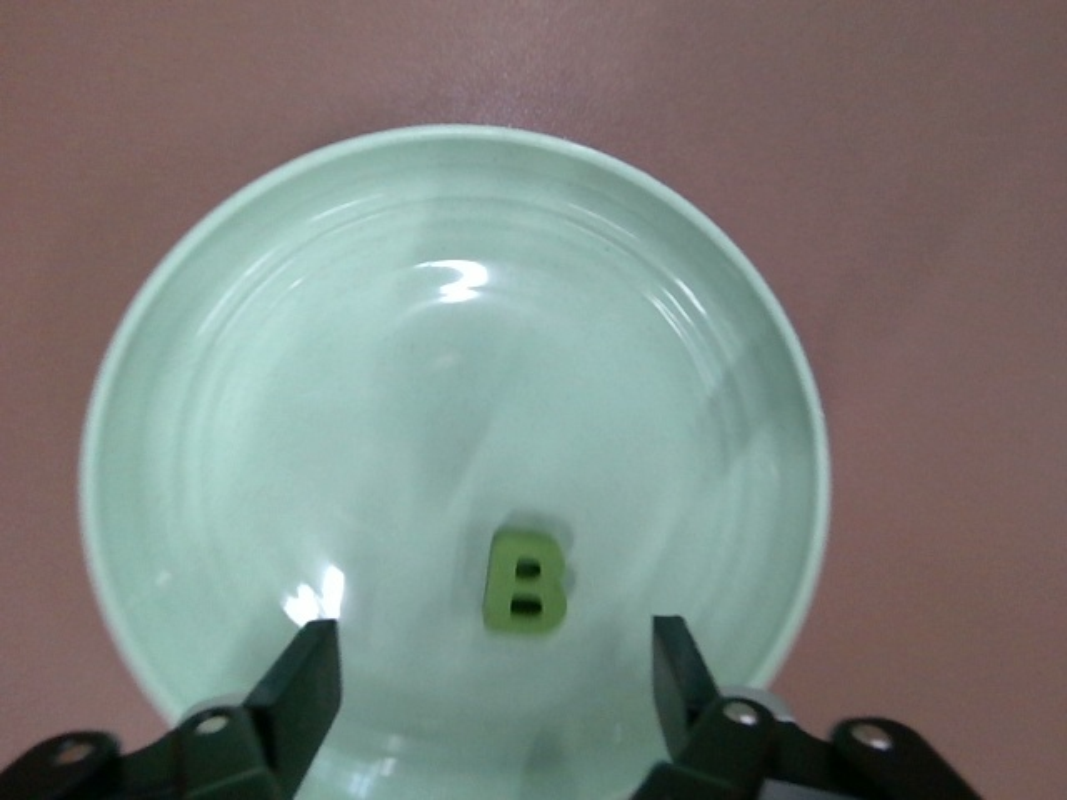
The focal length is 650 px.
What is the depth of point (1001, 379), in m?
0.202
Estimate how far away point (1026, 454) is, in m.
0.206
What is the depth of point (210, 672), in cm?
18.3
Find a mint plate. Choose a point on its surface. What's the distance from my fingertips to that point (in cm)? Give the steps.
Where the fingertips would meet: pixel (494, 637), depth ≈ 16.4 cm
Mint plate: pixel (200, 384), depth ≈ 17.9 cm
Forward = object depth − fingertip depth = 17.9 − 16.4 = 1.5 cm
Right of the fingertips ≈ -8.3 cm
Down from the fingertips ≈ -6.5 cm
Straight-line distance = √(forward² + right² + down²) = √(1.5² + (-8.3)² + (-6.5)²) = 10.6 cm
